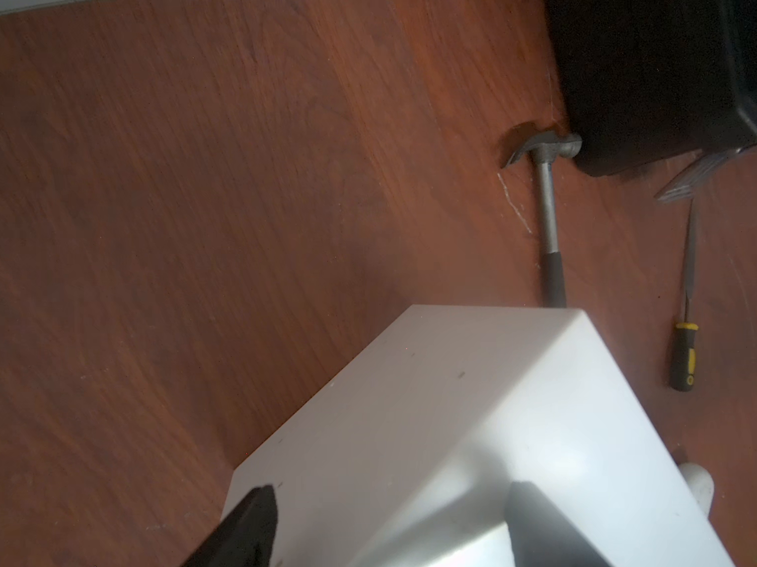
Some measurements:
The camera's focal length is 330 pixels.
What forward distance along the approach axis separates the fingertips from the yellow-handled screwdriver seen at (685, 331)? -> approximately 21 cm
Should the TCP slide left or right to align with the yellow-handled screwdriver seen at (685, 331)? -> right
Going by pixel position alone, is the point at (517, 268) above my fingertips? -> yes
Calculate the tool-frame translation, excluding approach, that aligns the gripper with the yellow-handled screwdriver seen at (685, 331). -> right by 28 cm / down by 8 cm
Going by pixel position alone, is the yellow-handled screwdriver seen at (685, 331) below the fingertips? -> no
